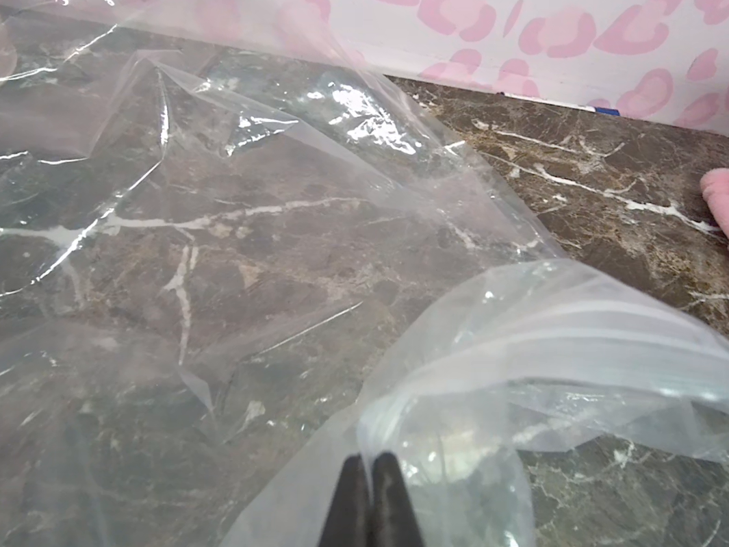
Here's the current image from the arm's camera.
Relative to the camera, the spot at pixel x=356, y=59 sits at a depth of 17 in.
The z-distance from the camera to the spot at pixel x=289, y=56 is 15 in.
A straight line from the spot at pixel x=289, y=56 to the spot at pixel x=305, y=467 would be 12 in long.
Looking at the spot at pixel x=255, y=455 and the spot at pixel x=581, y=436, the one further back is the spot at pixel x=581, y=436.
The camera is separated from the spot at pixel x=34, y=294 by 9 in.
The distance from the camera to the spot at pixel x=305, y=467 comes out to 9 in.
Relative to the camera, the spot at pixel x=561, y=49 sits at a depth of 17 in.
